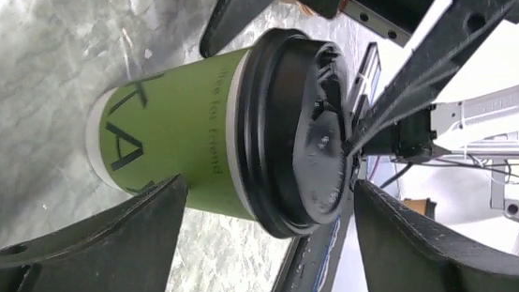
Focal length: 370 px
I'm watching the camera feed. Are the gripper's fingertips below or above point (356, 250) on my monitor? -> above
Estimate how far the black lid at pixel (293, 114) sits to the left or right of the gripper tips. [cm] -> right by 1.0 centimeters
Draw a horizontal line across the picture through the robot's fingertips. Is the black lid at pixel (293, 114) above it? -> yes
